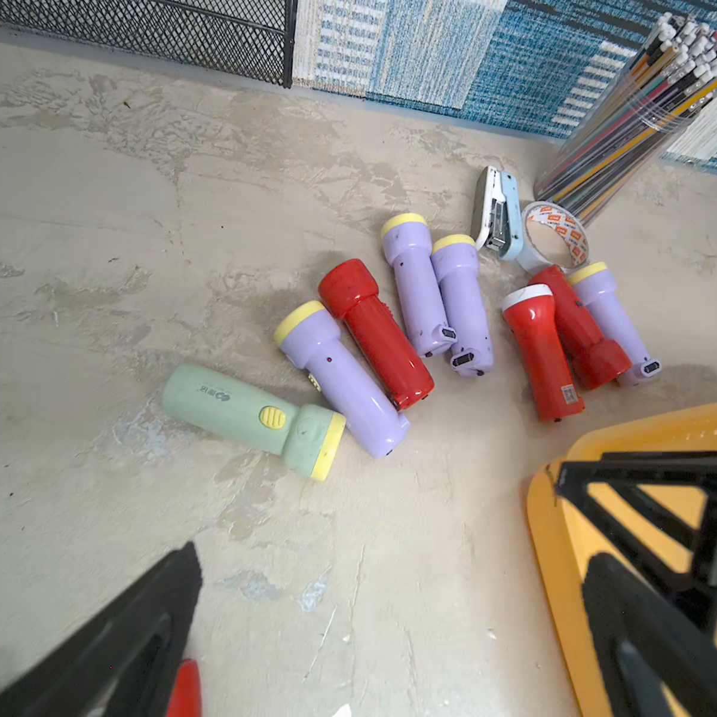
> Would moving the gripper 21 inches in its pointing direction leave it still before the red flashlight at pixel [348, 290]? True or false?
false
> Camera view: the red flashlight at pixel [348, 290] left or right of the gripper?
left
